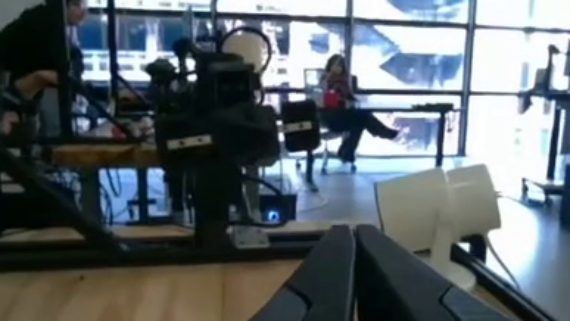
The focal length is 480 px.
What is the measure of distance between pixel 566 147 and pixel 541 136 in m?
0.27

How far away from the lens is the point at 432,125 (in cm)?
438.8

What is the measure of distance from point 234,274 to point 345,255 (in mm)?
619

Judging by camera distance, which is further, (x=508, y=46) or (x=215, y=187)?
(x=508, y=46)

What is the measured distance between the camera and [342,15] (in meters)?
4.37

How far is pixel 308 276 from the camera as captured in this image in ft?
0.26

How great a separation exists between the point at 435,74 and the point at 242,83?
4.22 meters

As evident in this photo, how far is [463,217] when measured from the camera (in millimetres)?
593

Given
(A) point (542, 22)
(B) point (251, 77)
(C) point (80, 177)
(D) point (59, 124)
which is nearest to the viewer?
(B) point (251, 77)

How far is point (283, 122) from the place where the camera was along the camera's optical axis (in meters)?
0.57

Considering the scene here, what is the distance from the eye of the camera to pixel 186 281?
2.154ft

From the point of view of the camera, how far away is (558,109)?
372.6cm

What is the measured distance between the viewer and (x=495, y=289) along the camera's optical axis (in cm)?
61.0

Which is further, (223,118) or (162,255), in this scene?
(162,255)

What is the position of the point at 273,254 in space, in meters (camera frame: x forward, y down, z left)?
(0.735, 0.143, 0.017)

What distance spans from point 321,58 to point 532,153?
2072 millimetres

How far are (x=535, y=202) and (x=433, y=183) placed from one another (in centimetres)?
372.3

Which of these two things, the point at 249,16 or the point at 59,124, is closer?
the point at 59,124

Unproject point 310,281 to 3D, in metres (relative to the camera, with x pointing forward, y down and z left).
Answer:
(0.076, 0.019, -0.004)

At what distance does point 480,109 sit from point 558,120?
0.83 m

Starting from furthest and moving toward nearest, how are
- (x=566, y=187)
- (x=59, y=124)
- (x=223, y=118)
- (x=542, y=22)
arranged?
(x=542, y=22)
(x=566, y=187)
(x=59, y=124)
(x=223, y=118)

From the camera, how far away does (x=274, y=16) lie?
4351mm

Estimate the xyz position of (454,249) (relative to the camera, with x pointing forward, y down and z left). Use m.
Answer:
(0.733, 0.140, -0.266)
